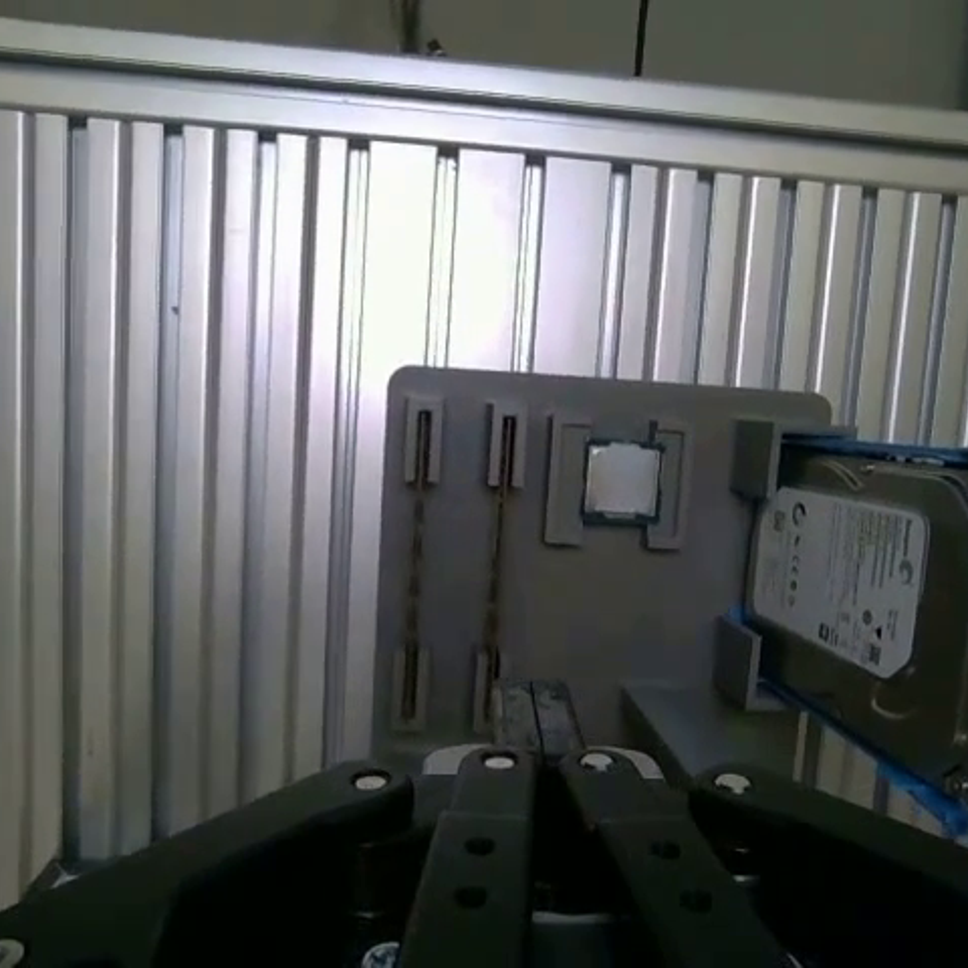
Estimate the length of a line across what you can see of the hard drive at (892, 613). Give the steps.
Actual span ≈ 9.9 cm
Endpoints: (873, 748), (915, 463)
Span in the image = √((915 - 873)² + (748 - 463)²) = 288 px
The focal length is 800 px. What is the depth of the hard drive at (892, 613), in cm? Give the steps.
Distance = focal length · actual span / span in the image = 800 · 9.9 / 288 = 27.5 cm
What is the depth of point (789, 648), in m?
0.33
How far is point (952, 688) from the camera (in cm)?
23.7
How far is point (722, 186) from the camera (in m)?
0.36
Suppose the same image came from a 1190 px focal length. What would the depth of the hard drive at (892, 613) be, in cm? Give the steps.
Distance = focal length · actual span / span in the image = 1190 · 9.9 / 288 = 40.9 cm
